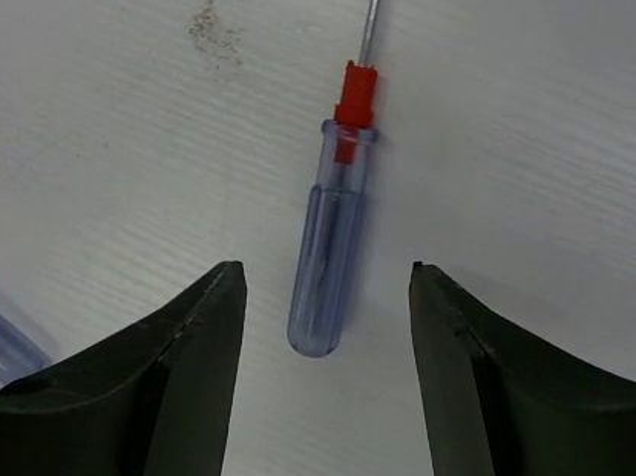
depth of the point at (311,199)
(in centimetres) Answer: Around 17.0 cm.
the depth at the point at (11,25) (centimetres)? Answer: It's roughly 17.4 cm from the lens.
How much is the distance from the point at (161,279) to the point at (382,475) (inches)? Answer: 3.7 in
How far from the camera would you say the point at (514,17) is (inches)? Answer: Maybe 6.1 in.
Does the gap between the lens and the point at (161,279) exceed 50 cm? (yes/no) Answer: No.
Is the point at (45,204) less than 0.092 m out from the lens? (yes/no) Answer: No.
